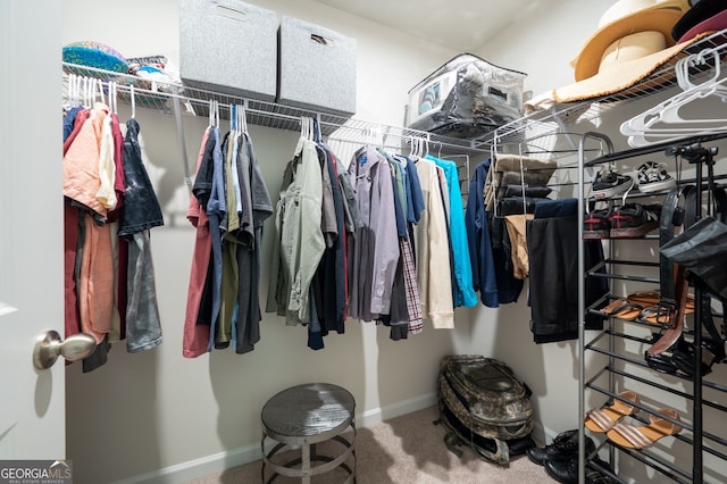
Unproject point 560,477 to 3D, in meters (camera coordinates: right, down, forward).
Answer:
(0.96, 1.15, 1.42)

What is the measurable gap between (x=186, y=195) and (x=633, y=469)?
98.1 inches

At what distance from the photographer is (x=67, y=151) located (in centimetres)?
95

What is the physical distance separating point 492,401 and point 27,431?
1838 mm

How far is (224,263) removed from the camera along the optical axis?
1124 millimetres

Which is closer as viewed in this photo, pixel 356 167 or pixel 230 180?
pixel 230 180

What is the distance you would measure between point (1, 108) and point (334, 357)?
5.57 feet

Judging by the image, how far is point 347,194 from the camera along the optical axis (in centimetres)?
125

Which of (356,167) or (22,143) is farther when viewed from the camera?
(356,167)

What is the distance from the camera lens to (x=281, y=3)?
1633 mm

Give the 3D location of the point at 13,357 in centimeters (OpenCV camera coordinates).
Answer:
(-49, 16, 41)

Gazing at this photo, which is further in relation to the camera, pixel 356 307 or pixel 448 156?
pixel 448 156

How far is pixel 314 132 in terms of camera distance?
1411 mm

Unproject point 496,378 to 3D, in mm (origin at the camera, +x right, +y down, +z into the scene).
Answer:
(828, 850, 1810)

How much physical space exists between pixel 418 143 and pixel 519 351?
149 cm

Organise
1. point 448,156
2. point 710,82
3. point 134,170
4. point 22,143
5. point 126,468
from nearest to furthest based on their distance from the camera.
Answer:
point 22,143 < point 710,82 < point 134,170 < point 126,468 < point 448,156

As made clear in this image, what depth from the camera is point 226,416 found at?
5.07 feet

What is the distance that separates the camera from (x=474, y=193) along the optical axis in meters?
1.60

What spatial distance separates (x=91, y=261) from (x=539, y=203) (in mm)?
1800

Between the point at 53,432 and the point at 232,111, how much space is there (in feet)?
3.64

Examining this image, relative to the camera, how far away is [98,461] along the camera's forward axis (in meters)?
1.33

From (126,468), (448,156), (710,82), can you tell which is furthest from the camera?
(448,156)

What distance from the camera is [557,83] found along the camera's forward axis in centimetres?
168
